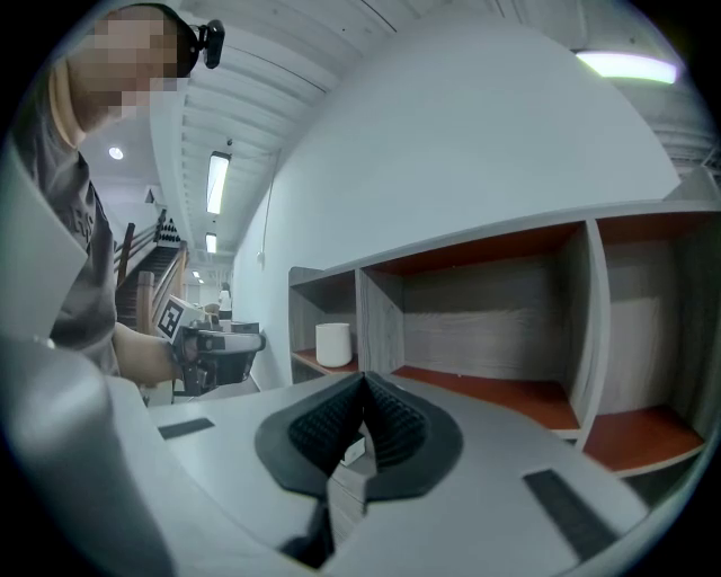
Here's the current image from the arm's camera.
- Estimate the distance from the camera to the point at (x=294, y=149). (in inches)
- The depth is 44.3 inches.
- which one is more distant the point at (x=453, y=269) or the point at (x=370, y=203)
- The point at (x=370, y=203), I'd say.
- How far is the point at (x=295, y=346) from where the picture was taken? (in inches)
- That's 19.7 inches.
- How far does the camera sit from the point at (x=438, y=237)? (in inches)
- Close to 12.9 inches.
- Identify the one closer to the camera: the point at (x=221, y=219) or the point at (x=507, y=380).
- The closer one is the point at (x=507, y=380).
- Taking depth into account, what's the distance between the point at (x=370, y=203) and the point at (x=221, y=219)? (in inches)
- That's roughly 144.7 inches.
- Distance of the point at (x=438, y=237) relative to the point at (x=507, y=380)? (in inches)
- ~11.7 inches
